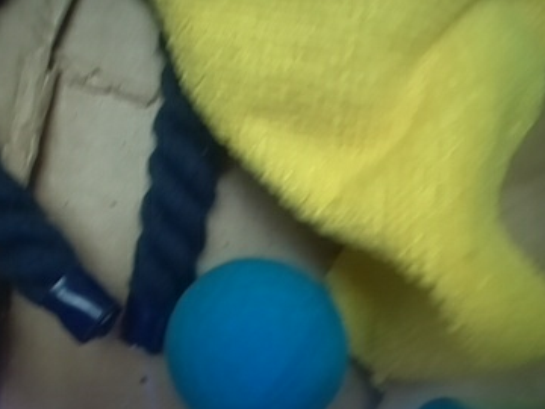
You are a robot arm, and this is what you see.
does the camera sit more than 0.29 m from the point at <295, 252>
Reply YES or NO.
NO
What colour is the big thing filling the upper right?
Bright yellow
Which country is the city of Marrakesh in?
Marrakesh is in Morocco.
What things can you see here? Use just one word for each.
Ball, cloth, rope, cardboard
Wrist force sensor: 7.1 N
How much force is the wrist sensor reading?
The wrist sensor is reading 7.1 N.
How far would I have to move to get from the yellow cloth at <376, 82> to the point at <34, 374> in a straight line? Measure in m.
about 0.10 m
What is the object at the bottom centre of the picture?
A blue ball
